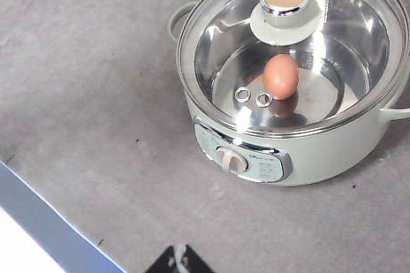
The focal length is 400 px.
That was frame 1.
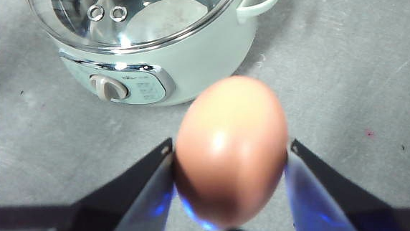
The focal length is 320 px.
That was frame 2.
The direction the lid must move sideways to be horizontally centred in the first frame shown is left.
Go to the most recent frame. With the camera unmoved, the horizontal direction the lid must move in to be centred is right.
